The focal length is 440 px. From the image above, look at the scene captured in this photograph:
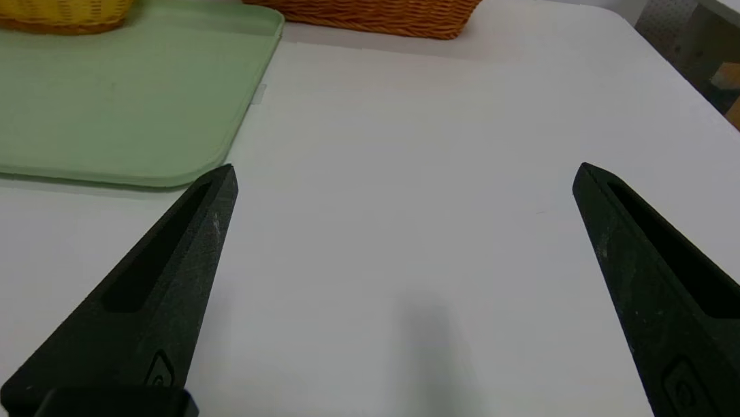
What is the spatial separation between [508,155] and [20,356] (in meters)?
0.292

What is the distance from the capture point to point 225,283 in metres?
0.215

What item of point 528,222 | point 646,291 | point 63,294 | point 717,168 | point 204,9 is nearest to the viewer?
point 646,291

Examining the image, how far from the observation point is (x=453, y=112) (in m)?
0.346

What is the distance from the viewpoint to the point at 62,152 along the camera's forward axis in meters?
0.268

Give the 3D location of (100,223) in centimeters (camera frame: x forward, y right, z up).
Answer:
(23.3, -14.4, -0.8)

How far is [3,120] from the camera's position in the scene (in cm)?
28.5

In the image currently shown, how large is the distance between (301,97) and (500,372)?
241mm

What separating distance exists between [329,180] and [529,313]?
0.137 meters

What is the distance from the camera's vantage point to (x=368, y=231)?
0.248m

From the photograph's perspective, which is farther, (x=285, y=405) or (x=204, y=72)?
(x=204, y=72)

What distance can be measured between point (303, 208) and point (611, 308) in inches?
6.74

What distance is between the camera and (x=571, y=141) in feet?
1.089

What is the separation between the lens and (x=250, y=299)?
0.210 meters

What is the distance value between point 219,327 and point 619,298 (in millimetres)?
162

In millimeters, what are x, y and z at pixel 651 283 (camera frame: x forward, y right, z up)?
(84, 53, -14)

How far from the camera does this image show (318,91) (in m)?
0.350

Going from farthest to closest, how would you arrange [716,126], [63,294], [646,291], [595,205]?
1. [716,126]
2. [63,294]
3. [595,205]
4. [646,291]

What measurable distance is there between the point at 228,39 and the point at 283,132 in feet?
0.504

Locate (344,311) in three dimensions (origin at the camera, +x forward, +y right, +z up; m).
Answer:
(0.210, -0.012, -0.049)

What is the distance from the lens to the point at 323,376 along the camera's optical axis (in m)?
0.187

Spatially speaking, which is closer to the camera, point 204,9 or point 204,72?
point 204,72
